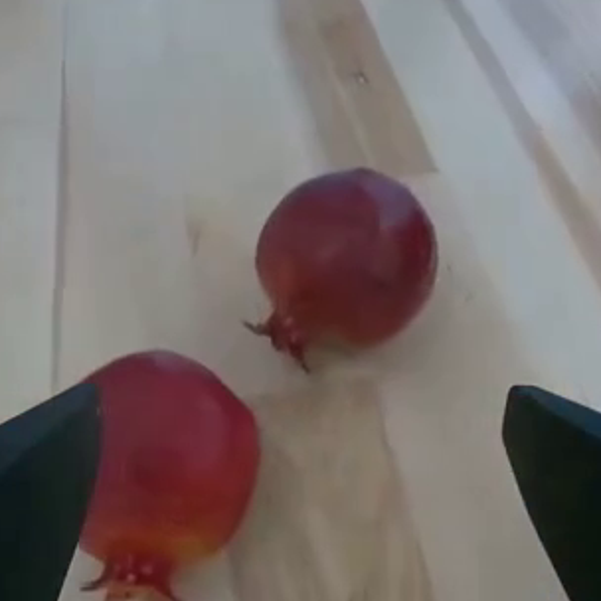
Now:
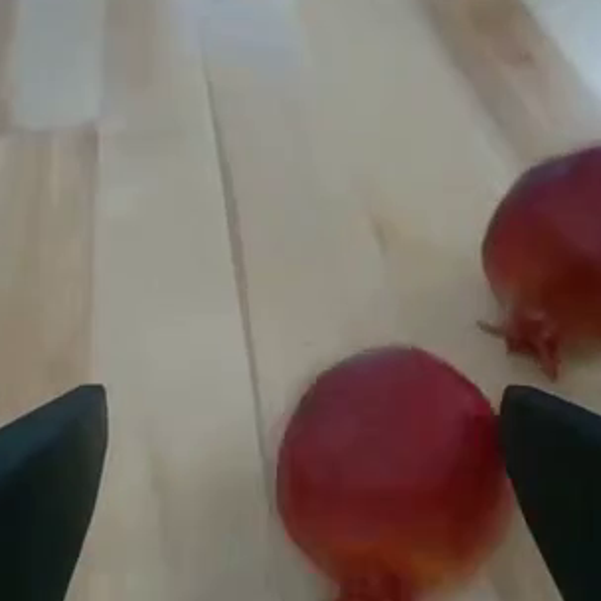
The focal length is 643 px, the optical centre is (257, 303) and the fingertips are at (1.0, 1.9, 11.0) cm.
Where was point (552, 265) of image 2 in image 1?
[299, 277]
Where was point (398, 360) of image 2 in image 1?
[158, 364]
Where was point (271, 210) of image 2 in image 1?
[98, 208]
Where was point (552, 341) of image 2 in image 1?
[298, 344]
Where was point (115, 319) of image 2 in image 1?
out of view
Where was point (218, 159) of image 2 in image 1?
[59, 152]
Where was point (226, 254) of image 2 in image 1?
[50, 250]
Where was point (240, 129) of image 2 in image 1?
[85, 123]
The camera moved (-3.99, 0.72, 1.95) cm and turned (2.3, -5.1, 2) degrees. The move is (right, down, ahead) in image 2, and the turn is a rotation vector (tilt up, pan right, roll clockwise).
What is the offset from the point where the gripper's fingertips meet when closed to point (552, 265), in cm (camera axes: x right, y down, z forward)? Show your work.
In image 1: (299, 277)
Lens distortion: small
With the camera's turn undone = (299, 277) rotated by (-2.3, 5.1, -2) degrees = (356, 300)
Parallax in x = 356 − 552 = -196 px
Pixels from centre = 356 − 257 = 99 px
Depth = (focal length × move right − pixels from centre × move ahead) ÷ parallax = (643 × (-3.99) − 99 × 1.95) ÷ (-196) = (-2565.57 − 193.05) ÷ (-196) = -2758.62 ÷ (-196) = 14.1 cm
Right of the camera = (x − centre x) × depth ÷ focal length = (552 − 257) × 14.1 ÷ 643 = 6.5 cm
Down from the camera = (y − centre y) × depth ÷ focal length = (265 − 303) × 14.1 ÷ 643 = -0.8 cm
Offset = (right, down, depth) − fingertips = (6.5, -0.8, 14.1) − (1.0, 1.9, 11.0) = (5.5, -2.7, 3.1) cm
Between the fingers? no
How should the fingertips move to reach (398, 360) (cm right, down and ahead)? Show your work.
In image 1: (158, 364)
Lens distortion: small
With the camera's turn undone = (158, 364) rotated by (-2.3, 5.1, -2) degrees = (218, 392)
Parallax in x = 218 − 398 = -180 px
Pixels from centre = 218 − 257 = -39 px
Depth = (focal length × move right − pixels from centre × move ahead) ÷ parallax = (643 × (-3.99) − (-39) × 1.95) ÷ (-180) = (-2565.57 − (-76.05)) ÷ (-180) = -2489.52 ÷ (-180) = 13.8 cm
Right of the camera = (x − centre x) × depth ÷ focal length = (398 − 257) × 13.8 ÷ 643 = 3.0 cm
Down from the camera = (y − centre y) × depth ÷ focal length = (360 − 303) × 13.8 ÷ 643 = 1.2 cm
Offset = (right, down, depth) − fingertips = (3.0, 1.2, 13.8) − (1.0, 1.9, 11.0) = (2.0, -0.7, 2.8) cm
Between the fingers? no
